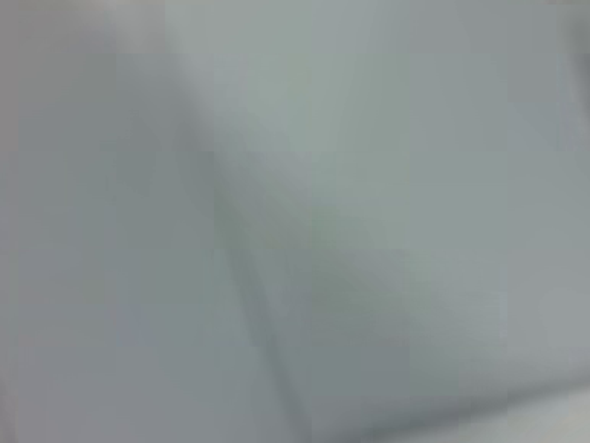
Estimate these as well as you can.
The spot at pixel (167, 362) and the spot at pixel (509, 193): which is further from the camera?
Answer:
The spot at pixel (167, 362).
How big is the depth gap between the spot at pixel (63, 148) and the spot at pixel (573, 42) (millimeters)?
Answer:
161 millimeters.
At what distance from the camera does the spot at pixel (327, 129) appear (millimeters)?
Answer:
795 millimeters.
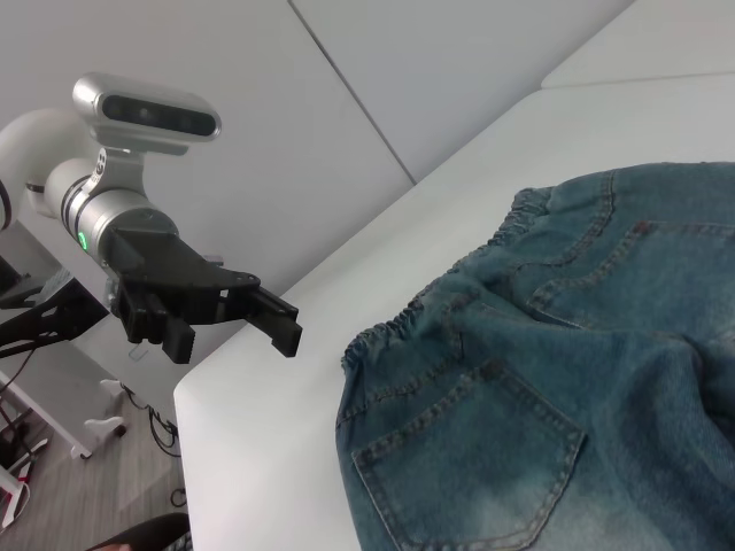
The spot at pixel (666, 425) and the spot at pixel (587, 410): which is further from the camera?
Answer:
The spot at pixel (587, 410).
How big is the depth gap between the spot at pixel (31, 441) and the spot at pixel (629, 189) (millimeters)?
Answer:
2700 millimeters.
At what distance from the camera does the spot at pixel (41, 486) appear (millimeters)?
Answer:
2611 millimeters.
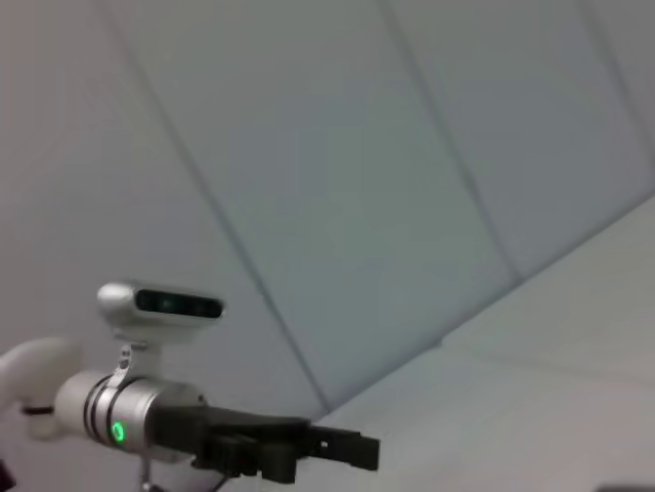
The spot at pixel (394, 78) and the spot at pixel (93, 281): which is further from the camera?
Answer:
The spot at pixel (394, 78).
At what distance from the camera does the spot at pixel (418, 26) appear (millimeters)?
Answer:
923 millimeters.
